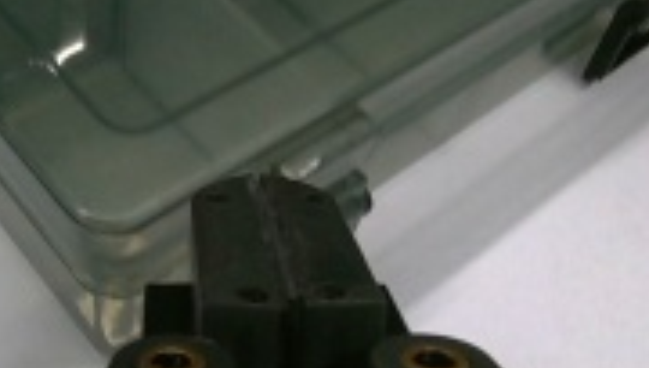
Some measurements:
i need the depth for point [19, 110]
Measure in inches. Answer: 4.4 inches.
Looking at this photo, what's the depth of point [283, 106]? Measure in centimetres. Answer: 12.4 centimetres.
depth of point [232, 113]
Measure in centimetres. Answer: 12.1 centimetres.
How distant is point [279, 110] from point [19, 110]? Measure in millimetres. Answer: 39 millimetres.
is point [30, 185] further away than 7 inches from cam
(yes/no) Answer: No.
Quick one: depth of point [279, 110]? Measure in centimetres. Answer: 12.3 centimetres.
